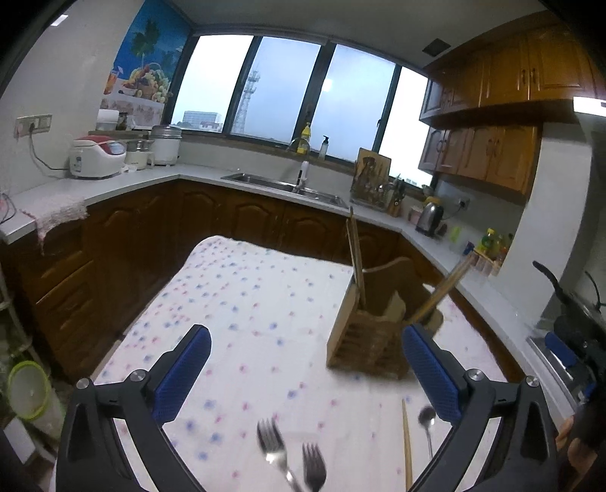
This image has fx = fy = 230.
What's farther from the viewpoint: the spot at (418, 72) or the spot at (166, 348)?
Options: the spot at (166, 348) | the spot at (418, 72)
Answer:
the spot at (418, 72)
Estimate how far from the lens the spot at (291, 352) is.
Options: 0.349 meters | 0.245 meters | 0.172 meters | 0.120 meters
Answer:
0.349 meters
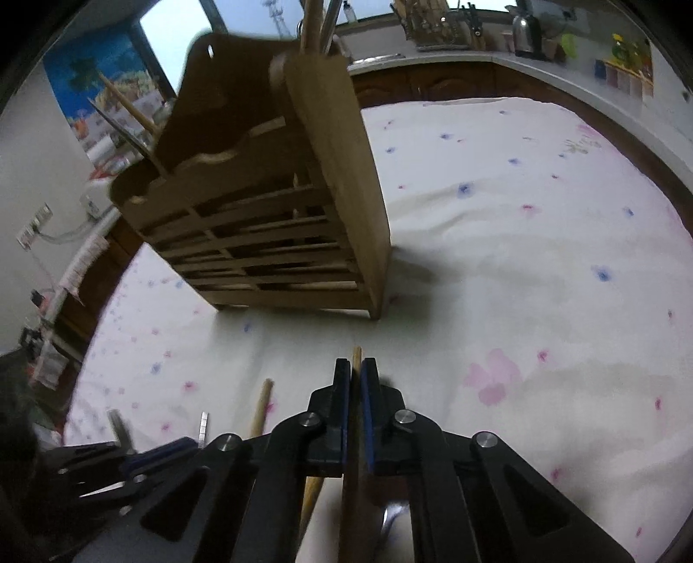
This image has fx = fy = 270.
What's farther from the viewpoint: the spot at (430, 323) or the spot at (331, 70)?
Options: the spot at (430, 323) | the spot at (331, 70)
Answer:
the spot at (430, 323)
Estimate how far from the lens the spot at (478, 211) is.
Options: 0.085 meters | 0.124 meters | 0.181 meters
Answer:
0.181 meters
